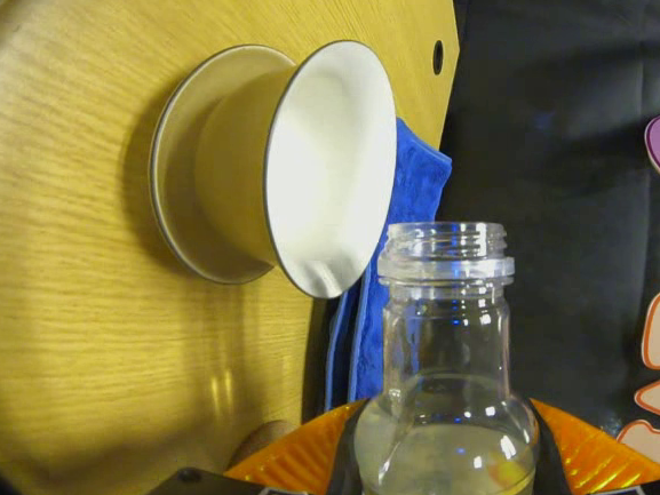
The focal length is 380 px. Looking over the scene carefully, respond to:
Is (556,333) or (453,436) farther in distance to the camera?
(556,333)

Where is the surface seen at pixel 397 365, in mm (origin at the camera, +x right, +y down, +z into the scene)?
(17, 37, 95)

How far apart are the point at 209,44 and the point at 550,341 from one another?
0.506 m

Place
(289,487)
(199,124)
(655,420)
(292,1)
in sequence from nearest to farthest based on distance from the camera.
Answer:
(289,487), (199,124), (292,1), (655,420)

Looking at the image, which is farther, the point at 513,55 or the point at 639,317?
the point at 513,55

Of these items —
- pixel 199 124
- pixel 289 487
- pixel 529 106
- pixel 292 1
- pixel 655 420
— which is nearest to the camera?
pixel 289 487

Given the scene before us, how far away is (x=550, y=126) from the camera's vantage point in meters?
0.461

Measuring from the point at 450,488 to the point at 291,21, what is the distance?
283 millimetres

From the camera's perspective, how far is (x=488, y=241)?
8.3 centimetres

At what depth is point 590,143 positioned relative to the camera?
1.387 ft

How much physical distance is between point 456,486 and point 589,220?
0.483 metres

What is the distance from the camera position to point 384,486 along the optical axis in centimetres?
8.1

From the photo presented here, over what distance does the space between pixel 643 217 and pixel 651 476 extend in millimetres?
490

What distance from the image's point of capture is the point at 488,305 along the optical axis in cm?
8.2

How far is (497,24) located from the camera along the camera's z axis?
0.522 m

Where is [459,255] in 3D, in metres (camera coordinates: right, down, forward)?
(0.031, 0.002, 0.084)

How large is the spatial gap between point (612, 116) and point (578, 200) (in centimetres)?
18.8

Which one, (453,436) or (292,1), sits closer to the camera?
(453,436)

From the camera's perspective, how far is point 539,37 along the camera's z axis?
19.15 inches

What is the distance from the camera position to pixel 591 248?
0.398 metres

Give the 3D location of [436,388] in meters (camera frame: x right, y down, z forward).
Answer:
(0.025, 0.042, 0.086)

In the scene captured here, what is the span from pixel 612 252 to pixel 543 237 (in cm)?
10.3

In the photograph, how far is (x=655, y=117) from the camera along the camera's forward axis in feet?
1.218
